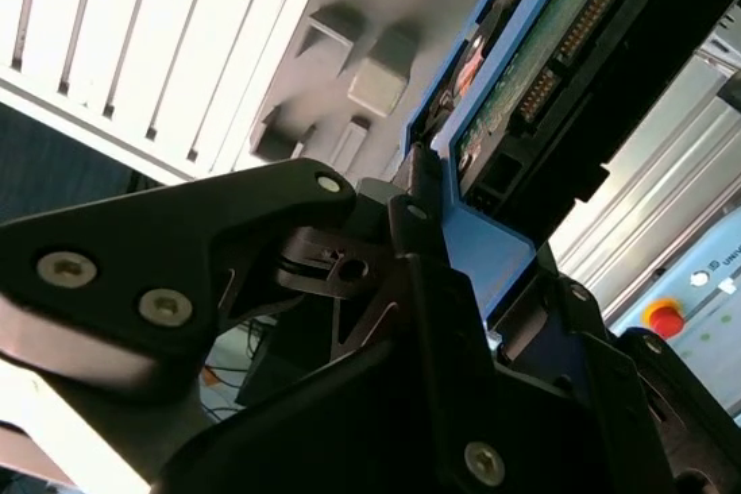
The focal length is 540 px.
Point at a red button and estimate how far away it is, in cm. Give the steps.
Pixel: (667, 321)
Edges: (654, 310), (677, 333)
Span in pixels = √((677 - 654)² + (333 - 310)²) = 33 px
Actual span ≈ 2.9 cm
Distance from the camera = focal length · actual span / span in pixels = 540 · 2.9 / 33 = 47.5 cm
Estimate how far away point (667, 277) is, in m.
0.492
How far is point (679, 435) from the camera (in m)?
0.107
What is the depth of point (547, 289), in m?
0.131
